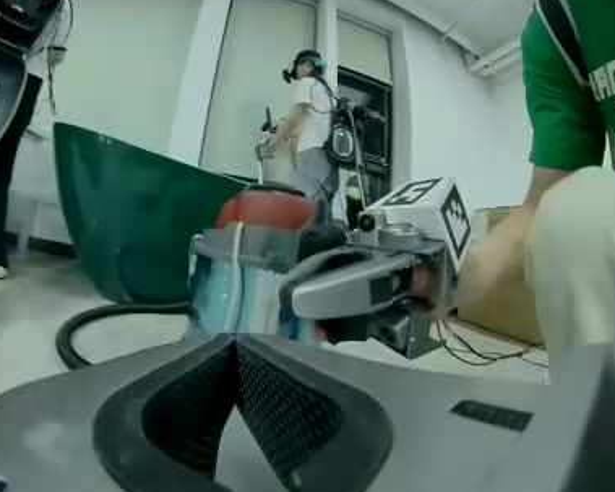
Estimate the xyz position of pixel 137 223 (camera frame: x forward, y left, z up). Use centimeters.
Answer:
(69.0, 57.1, 6.7)

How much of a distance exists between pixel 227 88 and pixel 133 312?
166.4 cm

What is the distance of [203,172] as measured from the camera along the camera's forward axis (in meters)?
0.764

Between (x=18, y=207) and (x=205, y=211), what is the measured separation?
4.267 feet

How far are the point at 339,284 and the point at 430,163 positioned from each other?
7.597 feet

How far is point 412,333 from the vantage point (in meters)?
0.227

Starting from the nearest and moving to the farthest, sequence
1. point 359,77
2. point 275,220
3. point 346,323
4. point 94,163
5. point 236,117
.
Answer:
point 346,323
point 275,220
point 94,163
point 236,117
point 359,77

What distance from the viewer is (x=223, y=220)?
43.0 centimetres

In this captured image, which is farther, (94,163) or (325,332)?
(94,163)

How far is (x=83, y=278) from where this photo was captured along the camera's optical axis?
0.838 metres

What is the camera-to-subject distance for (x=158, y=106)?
4.413 feet

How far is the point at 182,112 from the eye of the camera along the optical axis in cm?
127.2

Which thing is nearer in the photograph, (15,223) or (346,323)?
(346,323)

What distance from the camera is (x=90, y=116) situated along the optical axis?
112.3 centimetres

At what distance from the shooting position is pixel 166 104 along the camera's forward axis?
137.0 cm

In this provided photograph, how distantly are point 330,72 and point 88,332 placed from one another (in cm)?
212.8

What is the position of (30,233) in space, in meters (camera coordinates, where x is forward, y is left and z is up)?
(0.891, 1.695, 0.020)

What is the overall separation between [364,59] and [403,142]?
0.886 meters

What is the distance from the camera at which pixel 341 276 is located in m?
0.179

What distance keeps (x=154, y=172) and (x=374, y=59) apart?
2.426 meters

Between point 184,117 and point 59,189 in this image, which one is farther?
point 184,117

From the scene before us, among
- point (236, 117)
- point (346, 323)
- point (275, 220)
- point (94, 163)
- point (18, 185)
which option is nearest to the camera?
point (346, 323)

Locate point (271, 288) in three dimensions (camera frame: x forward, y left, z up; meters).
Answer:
(0.393, 0.055, -0.068)
